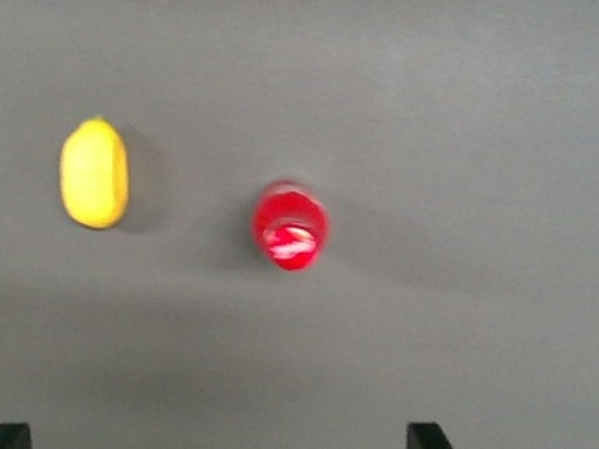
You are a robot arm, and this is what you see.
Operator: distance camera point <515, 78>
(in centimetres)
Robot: 53 centimetres
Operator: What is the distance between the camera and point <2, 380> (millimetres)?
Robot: 547 millimetres
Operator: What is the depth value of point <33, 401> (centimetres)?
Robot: 55 centimetres
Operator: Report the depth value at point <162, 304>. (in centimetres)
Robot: 54 centimetres
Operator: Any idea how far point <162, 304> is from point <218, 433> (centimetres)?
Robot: 13 centimetres
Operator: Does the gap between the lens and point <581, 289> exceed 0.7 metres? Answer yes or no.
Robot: no
